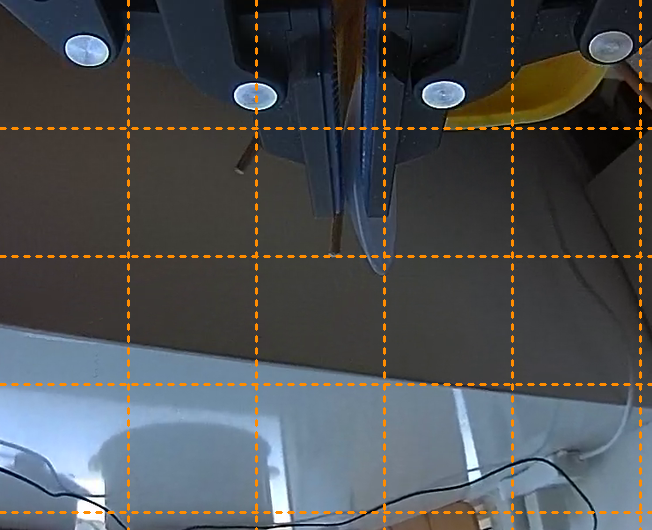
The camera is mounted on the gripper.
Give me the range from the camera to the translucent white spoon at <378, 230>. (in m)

Looks like 0.125 m.

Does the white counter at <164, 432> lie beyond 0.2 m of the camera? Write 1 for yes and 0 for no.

1

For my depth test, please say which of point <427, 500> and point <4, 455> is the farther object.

It's point <427, 500>.

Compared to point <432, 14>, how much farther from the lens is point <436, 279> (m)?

About 0.291 m further away.

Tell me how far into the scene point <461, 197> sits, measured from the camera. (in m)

0.435 m, roughly.

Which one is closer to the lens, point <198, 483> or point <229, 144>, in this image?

Should be point <229, 144>.

